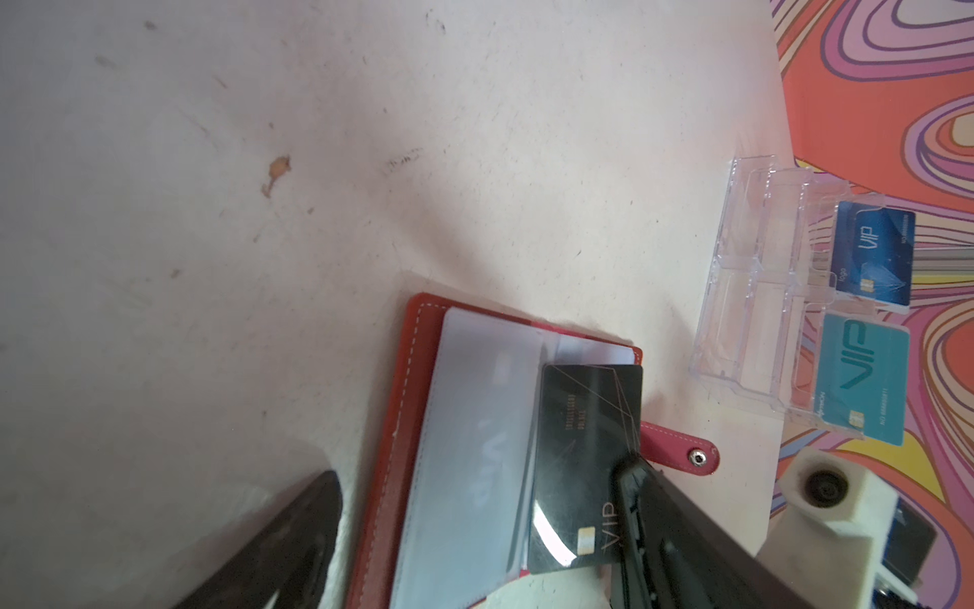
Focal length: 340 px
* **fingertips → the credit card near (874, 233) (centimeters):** 41
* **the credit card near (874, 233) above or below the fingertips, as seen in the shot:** above
